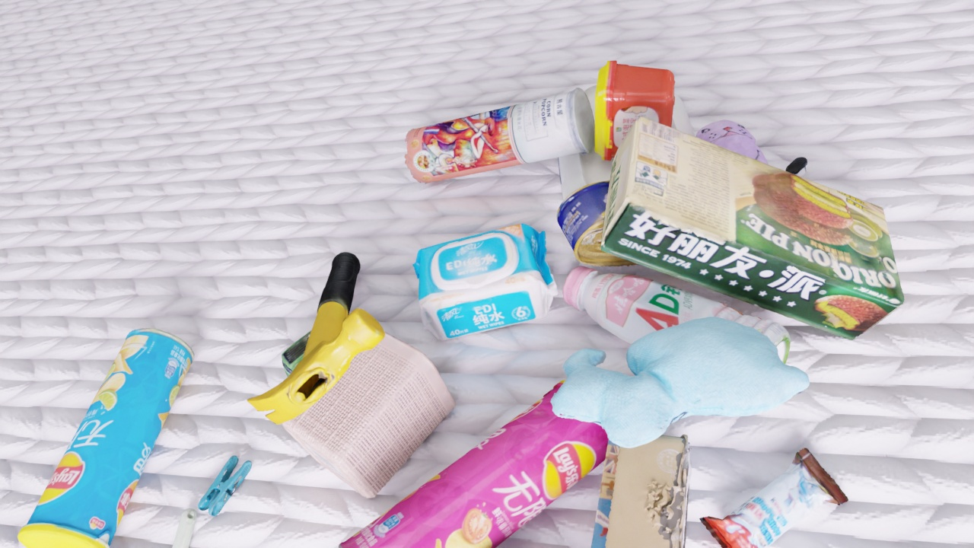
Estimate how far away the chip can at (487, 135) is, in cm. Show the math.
Edges: (405, 155), (594, 119)
Real size across the line of sight ≈ 22.2 cm
Apparent size = √((594 - 405)² + (155 - 119)²) = 192 px
Focal length ≈ 700 px
Distance from the camera = focal length · real size / apparent size = 700 · 22.2 / 192 = 80.9 cm
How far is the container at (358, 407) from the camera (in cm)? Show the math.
Edges: (322, 465), (429, 359)
Real size across the line of sight ≈ 12.9 cm
Apparent size = √((429 - 322)² + (465 - 359)²) = 151 px
Distance from the camera = focal length · real size / apparent size = 700 · 12.9 / 151 = 59.8 cm
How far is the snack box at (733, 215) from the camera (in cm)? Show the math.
Edges: (609, 179), (899, 284)
Real size across the line of sight ≈ 26.1 cm
Apparent size = √((899 - 609)² + (284 - 179)²) = 308 px
Distance from the camera = focal length · real size / apparent size = 700 · 26.1 / 308 = 59.3 cm
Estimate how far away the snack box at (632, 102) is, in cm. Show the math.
Edges: (610, 60), (610, 160)
Real size across the line of sight ≈ 10.6 cm
Apparent size = 160 - 60 = 100 px
Distance from the camera = focal length · real size / apparent size = 700 · 10.6 / 100 = 74.2 cm
